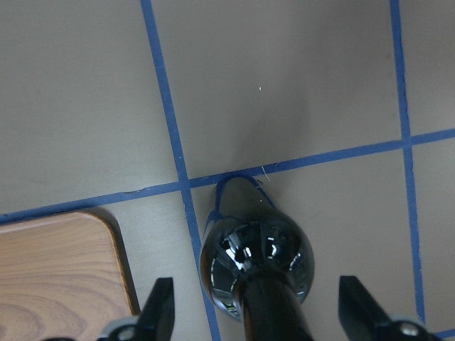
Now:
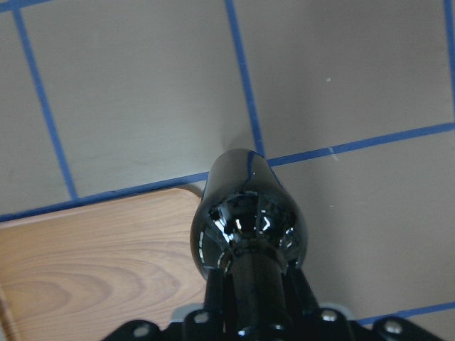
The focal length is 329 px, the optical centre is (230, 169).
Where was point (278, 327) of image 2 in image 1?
out of view
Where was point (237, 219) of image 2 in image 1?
moved
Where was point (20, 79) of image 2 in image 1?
out of view
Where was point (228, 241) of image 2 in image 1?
moved
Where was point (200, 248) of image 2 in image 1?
moved
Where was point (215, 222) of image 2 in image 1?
moved
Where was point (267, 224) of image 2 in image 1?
moved
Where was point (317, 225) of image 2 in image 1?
hidden
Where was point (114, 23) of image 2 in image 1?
out of view
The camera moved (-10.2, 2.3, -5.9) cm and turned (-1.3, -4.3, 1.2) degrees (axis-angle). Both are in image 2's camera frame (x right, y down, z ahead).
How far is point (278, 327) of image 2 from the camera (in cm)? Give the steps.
Same point in image 1: out of view, so can't triangulate
Depth ≈ 11.0 cm
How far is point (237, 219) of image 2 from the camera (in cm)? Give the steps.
Same point in image 1: it moved, so can't triangulate
Depth ≈ 17.8 cm
